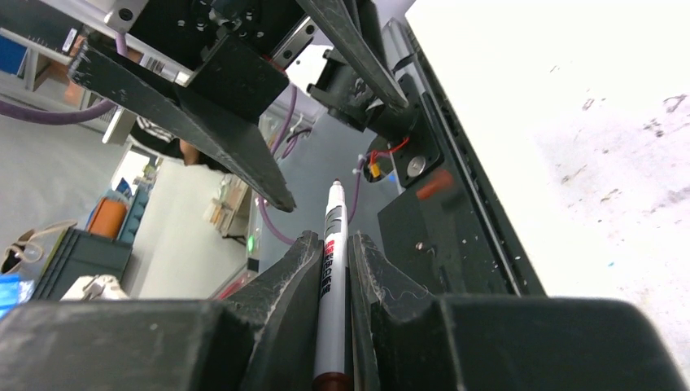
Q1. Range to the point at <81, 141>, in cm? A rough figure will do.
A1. 272 cm

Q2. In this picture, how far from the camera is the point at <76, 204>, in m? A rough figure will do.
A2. 2.46 m

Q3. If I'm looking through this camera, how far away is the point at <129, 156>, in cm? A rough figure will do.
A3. 280 cm

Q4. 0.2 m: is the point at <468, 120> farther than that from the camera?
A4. yes

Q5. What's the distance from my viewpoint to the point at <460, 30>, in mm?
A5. 497 mm

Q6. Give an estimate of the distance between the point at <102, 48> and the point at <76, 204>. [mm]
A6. 2904 mm

